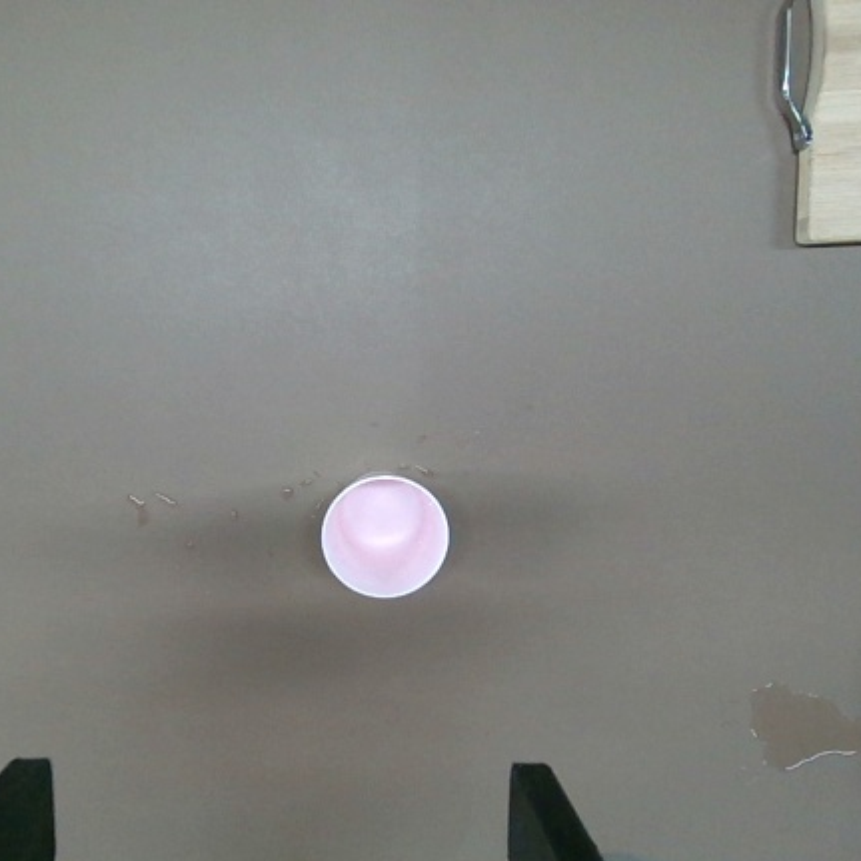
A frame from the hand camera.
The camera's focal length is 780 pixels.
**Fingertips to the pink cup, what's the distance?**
368 mm

